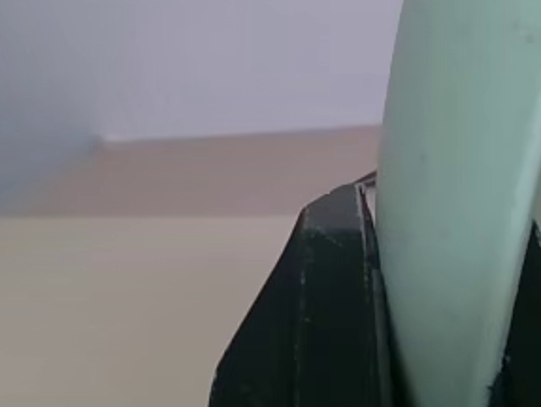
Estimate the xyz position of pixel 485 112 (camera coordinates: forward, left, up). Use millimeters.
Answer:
(59, -17, 7)

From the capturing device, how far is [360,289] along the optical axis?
0.219ft

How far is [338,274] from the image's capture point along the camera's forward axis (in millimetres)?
69

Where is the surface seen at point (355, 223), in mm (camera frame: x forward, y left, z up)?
(76, -9, -2)

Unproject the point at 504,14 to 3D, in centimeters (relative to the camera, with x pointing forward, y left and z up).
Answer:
(5.9, -1.9, 1.5)

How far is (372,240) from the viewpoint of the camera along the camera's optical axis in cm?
7.3

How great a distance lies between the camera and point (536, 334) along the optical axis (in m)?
0.06

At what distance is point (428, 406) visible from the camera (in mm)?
63

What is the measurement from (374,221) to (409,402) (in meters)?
0.02

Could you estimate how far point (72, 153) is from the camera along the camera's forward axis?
0.95 m

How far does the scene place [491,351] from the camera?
0.06m

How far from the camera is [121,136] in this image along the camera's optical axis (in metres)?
0.91

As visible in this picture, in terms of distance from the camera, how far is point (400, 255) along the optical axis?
0.215 ft
